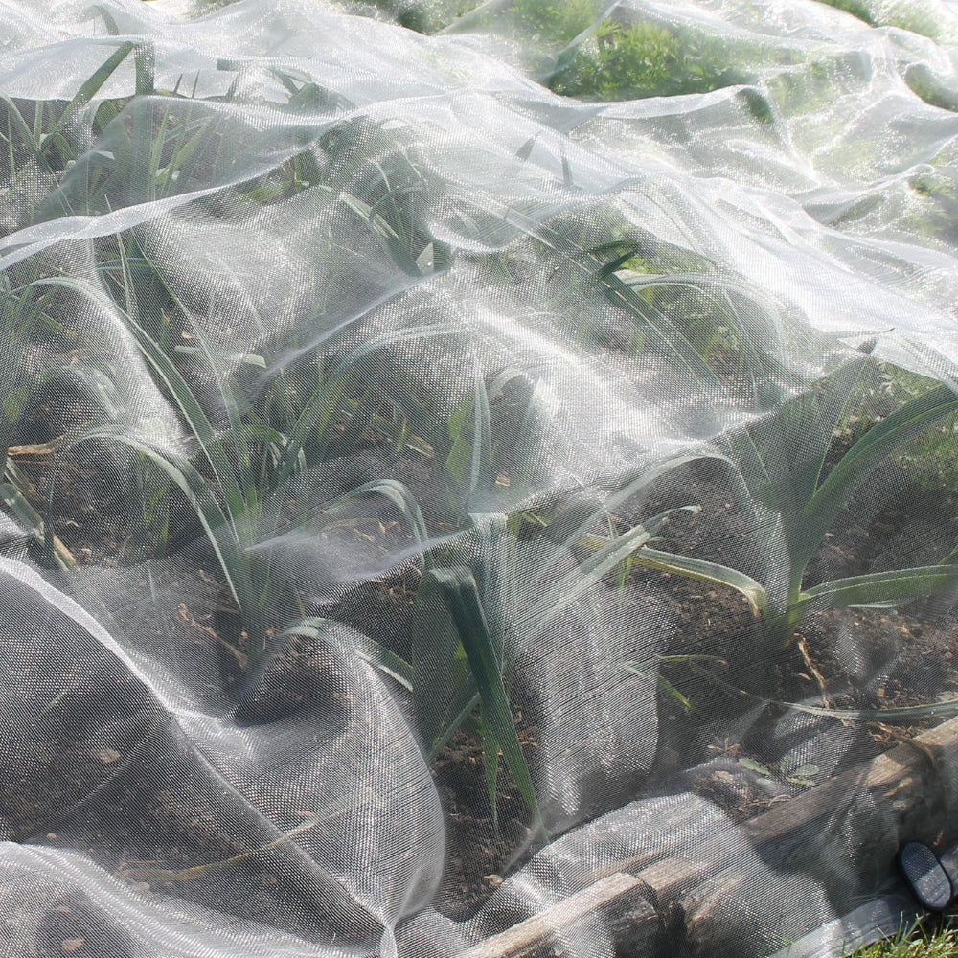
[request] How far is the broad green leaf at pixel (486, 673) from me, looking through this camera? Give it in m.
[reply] around 1.37 meters
